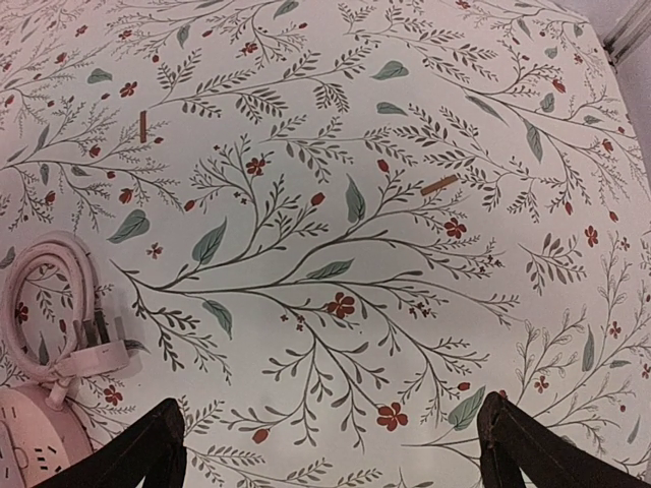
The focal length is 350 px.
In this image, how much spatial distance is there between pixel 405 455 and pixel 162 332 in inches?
6.67

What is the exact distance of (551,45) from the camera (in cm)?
27.6

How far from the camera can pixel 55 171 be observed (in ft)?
0.719

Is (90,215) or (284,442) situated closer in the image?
(284,442)

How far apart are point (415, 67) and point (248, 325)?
0.760 ft

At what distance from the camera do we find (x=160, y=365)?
0.190m

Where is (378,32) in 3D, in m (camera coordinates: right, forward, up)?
(0.045, 0.261, 0.182)

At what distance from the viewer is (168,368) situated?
19.0cm

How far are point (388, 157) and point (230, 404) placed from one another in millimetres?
189

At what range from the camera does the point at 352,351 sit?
0.651 ft

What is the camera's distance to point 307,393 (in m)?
0.191

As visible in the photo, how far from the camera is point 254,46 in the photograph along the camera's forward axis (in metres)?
0.252

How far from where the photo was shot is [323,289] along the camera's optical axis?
207 mm

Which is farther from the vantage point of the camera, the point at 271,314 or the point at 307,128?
the point at 307,128

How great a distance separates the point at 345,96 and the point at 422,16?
131mm

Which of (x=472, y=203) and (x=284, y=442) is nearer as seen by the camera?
(x=284, y=442)

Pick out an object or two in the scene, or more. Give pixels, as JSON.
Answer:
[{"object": "pink socket", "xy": [31, 447]}]

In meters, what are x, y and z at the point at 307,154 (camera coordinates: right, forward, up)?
(-0.013, 0.228, 0.059)
